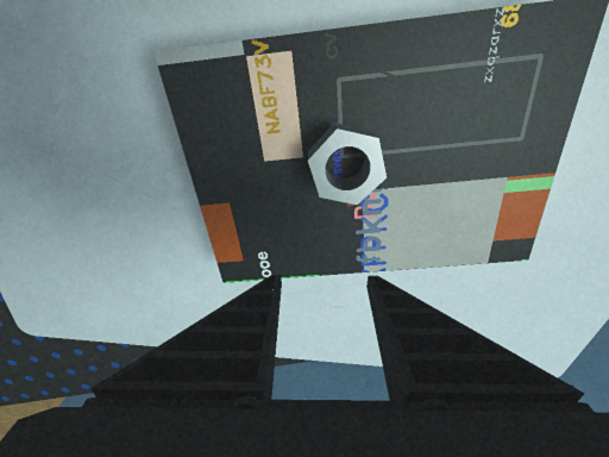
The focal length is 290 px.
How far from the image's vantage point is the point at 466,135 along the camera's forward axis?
0.464 feet

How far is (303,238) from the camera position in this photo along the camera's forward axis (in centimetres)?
17.1

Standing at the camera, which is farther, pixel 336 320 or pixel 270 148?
pixel 336 320

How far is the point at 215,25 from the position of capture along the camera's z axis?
0.480 ft

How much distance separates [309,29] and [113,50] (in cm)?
10.2

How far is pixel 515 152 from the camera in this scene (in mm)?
145

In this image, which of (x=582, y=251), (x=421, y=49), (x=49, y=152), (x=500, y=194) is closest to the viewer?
(x=421, y=49)

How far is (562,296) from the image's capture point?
225mm

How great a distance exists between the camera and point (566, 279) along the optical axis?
0.712 ft

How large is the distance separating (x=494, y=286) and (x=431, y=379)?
188 millimetres

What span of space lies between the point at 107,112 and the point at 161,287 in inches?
4.99

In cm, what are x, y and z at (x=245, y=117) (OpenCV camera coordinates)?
(-2.8, -5.3, 13.9)

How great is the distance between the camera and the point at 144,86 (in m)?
0.160

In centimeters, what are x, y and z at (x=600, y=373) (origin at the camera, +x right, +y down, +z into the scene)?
(50.7, 24.8, 50.4)

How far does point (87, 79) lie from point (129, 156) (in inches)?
1.70

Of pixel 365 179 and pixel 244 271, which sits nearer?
pixel 365 179

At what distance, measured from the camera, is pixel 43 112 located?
0.167 meters
